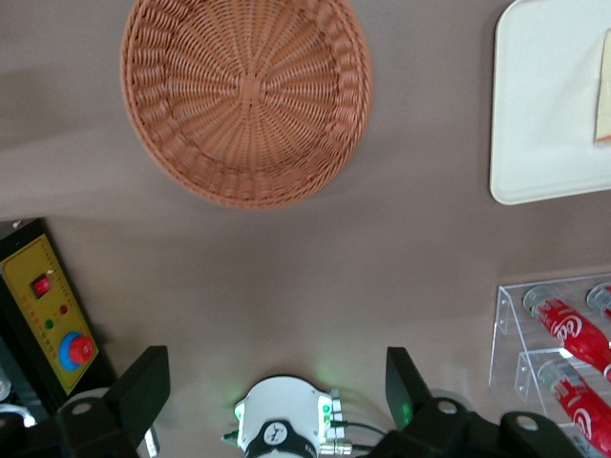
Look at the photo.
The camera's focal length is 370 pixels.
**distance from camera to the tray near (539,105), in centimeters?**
Somewhere near 49.4 cm.

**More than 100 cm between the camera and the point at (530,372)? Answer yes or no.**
No.

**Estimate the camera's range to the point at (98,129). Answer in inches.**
Estimated at 19.8 in.

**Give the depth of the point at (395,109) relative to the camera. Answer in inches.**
Maybe 19.5 in.

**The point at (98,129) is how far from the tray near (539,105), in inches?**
Close to 23.5 in.

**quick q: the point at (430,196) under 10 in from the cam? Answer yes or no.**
No.

